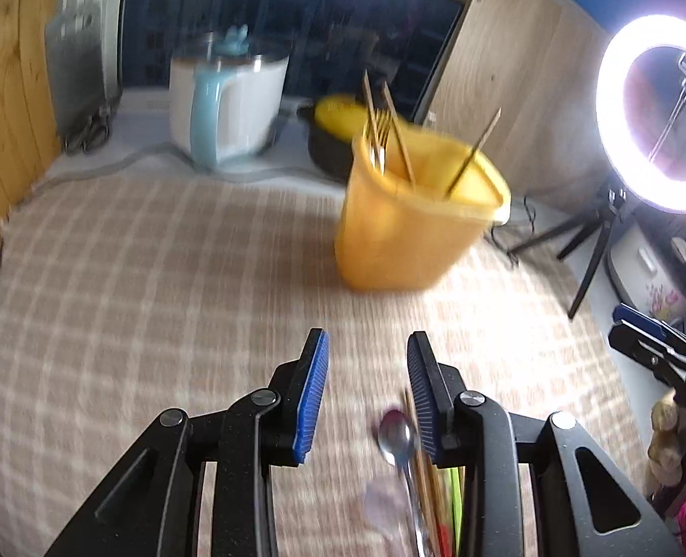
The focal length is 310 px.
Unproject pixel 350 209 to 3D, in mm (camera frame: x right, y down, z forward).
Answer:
(7, -62, 273)

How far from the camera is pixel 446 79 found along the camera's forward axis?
0.404 metres

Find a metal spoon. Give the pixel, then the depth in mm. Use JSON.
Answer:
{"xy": [399, 439], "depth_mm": 230}

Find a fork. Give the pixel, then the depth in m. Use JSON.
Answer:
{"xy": [380, 136], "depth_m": 0.270}

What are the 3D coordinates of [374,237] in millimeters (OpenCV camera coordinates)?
(26, -34, 257)

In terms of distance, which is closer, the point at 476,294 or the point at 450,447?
the point at 450,447

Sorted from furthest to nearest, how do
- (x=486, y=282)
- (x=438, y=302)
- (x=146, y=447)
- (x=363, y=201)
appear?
(x=486, y=282)
(x=438, y=302)
(x=363, y=201)
(x=146, y=447)

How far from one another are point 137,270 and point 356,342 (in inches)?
9.13

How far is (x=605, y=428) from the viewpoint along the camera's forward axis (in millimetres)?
276

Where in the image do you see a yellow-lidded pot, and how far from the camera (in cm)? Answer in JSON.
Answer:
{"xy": [337, 123], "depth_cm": 36.9}

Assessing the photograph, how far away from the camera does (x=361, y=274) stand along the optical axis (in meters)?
0.302

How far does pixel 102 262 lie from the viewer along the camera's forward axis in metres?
0.257

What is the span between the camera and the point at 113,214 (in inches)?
11.53

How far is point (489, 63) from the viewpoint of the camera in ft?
1.246

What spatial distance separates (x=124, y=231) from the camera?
286 mm

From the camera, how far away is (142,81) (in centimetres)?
42.8

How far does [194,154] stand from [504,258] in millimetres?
458

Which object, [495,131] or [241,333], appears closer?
[241,333]

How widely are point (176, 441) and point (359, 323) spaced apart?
249mm

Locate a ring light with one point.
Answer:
(673, 113)

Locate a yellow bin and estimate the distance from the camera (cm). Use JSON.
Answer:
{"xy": [410, 224], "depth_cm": 23.6}

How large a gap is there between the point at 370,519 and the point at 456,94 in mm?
573
